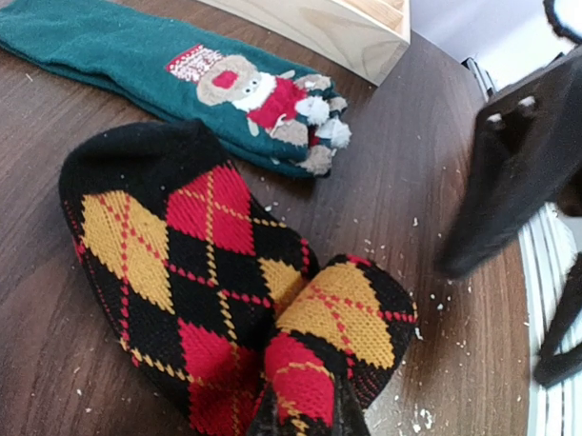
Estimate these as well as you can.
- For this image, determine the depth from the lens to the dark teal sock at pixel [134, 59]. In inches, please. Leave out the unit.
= 5.7
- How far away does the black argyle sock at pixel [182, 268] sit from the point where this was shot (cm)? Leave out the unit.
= 10.4
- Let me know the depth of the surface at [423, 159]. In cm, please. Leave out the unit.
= 22.0
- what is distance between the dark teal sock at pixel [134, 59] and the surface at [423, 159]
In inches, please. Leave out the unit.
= 7.9
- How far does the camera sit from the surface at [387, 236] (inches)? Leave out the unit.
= 6.6
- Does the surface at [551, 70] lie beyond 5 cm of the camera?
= Yes
